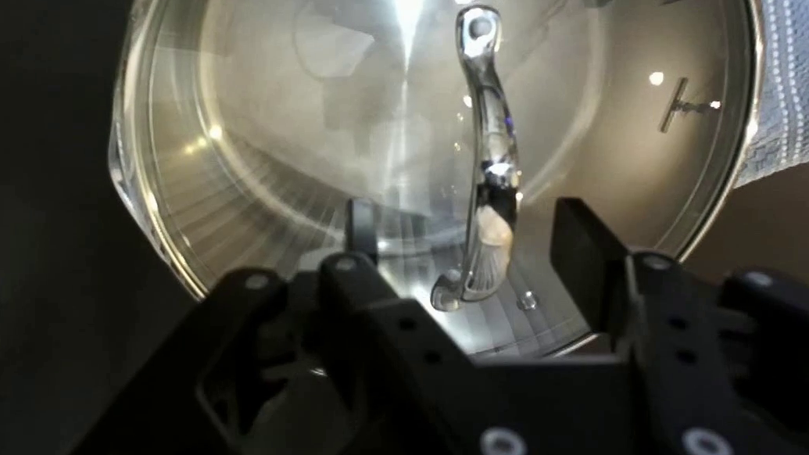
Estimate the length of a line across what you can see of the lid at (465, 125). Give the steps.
True size ≈ 25.4 cm
Edges: (116, 125), (746, 125)
Size in pixels = 746 - 116 = 630 px
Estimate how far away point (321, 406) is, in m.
0.442
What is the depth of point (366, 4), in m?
0.306
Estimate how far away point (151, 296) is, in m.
0.390
